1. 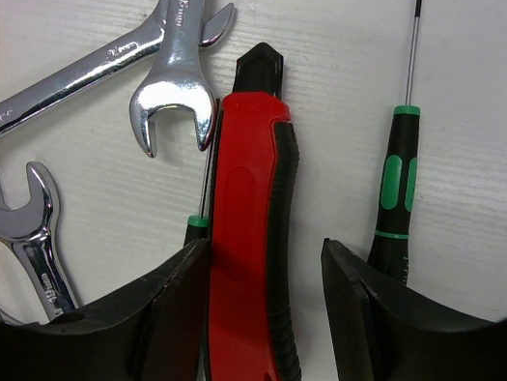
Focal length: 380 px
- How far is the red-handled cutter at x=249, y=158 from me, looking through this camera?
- 0.142 m
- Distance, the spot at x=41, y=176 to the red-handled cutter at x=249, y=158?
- 0.096 m
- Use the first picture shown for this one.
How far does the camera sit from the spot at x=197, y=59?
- 0.151 m
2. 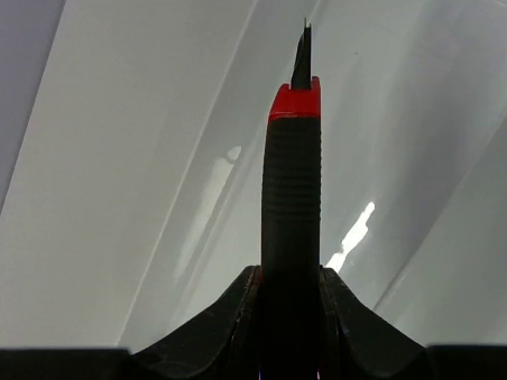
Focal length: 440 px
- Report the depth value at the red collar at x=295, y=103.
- 0.127 m
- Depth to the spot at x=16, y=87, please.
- 0.318 m
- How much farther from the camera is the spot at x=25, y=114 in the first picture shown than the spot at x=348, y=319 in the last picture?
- 0.069 m
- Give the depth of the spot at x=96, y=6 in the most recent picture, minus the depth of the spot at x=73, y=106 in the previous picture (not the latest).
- 0.108 m
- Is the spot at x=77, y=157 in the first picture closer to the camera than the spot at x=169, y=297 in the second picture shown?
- Yes
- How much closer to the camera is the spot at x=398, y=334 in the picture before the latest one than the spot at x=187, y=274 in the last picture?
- 0.190 m
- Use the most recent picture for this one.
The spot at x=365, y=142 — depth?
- 0.192 m
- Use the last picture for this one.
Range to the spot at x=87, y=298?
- 0.303 m
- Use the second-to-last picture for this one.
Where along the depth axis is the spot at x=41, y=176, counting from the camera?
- 0.169 m
